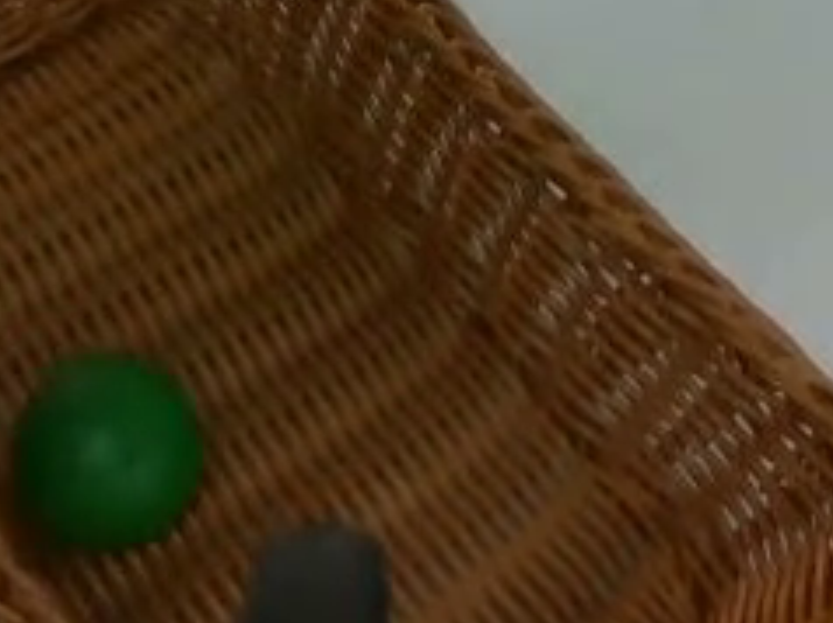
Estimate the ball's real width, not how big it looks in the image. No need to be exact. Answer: 0.04 m.
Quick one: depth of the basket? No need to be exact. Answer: 0.51 m.
